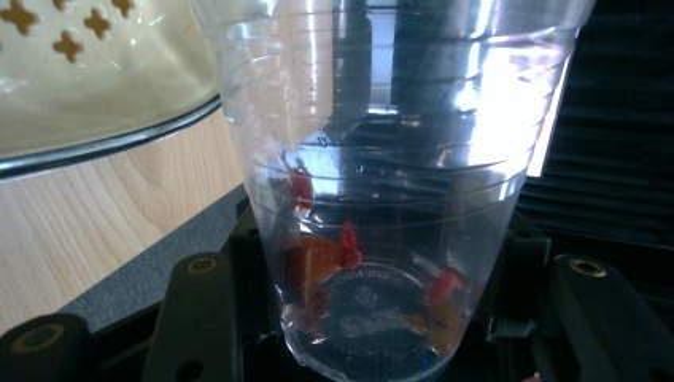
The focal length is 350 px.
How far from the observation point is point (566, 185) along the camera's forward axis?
8.071 ft

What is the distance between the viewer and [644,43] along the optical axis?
2.12 metres

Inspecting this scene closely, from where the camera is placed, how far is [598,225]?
2.42m

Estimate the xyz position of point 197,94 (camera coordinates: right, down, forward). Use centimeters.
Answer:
(-4.2, -2.9, 10.5)

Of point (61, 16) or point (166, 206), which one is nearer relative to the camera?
point (61, 16)

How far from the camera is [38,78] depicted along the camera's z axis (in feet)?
0.28

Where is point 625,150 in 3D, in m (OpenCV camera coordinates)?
(1.917, -0.267, 2.273)

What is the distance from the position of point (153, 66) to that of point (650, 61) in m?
2.94

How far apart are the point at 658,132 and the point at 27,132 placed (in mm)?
3023

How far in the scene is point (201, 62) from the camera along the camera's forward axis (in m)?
0.11

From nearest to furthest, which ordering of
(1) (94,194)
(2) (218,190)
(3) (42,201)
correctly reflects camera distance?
(3) (42,201)
(1) (94,194)
(2) (218,190)

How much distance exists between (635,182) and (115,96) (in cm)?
301.7

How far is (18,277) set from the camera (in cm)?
17.6

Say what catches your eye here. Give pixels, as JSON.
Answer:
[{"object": "clear plastic cup", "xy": [382, 159]}]

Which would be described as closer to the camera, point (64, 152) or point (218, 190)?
point (64, 152)

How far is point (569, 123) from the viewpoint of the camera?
2362 mm

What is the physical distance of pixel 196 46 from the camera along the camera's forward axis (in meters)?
0.11

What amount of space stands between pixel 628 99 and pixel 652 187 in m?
0.60
